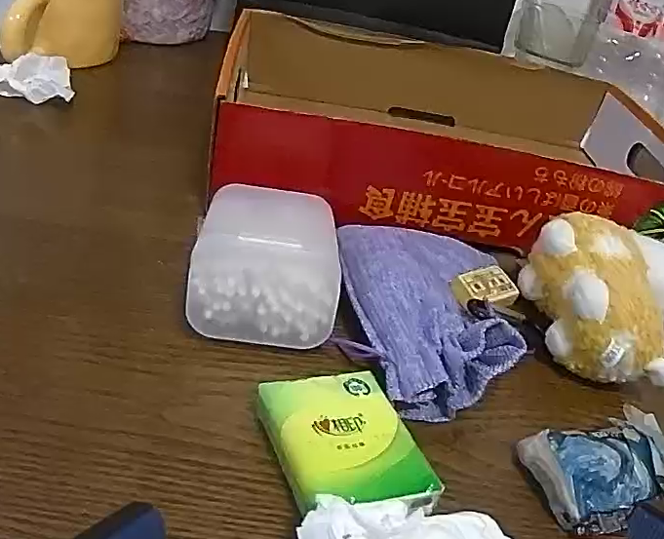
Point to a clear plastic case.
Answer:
[261,267]

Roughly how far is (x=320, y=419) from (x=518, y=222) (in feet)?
0.687

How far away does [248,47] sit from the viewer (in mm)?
559

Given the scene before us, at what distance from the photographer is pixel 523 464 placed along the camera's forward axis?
0.949 ft

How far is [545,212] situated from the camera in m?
0.416

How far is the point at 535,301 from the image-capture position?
1.219 feet

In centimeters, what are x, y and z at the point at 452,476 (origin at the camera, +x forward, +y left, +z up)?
(27.9, -4.7, -8.2)

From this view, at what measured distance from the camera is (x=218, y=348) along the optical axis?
319mm

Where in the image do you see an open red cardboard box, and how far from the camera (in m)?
(461, 174), 0.400 m

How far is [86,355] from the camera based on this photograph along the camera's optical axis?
30.1cm

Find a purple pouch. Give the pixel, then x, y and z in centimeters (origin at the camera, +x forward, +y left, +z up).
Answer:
(422, 321), at (31.7, -4.0, -2.2)

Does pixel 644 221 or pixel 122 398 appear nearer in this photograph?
pixel 122 398

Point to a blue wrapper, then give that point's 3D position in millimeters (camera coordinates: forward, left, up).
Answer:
(598, 467), at (265, -104, -77)

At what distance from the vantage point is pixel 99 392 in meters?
0.284

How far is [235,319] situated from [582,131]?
0.441 metres

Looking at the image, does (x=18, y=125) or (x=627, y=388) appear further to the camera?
(x=18, y=125)

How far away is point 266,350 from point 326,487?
9.7cm

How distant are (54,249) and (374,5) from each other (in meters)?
0.414

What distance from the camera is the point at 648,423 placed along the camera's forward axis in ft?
0.980

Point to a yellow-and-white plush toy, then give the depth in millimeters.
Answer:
(607, 291), 321 millimeters

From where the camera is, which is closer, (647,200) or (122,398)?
(122,398)

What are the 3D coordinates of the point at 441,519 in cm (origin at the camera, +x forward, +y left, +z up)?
(22.2, -3.4, -8.0)

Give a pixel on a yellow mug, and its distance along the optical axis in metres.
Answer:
(66, 14), 0.564 metres
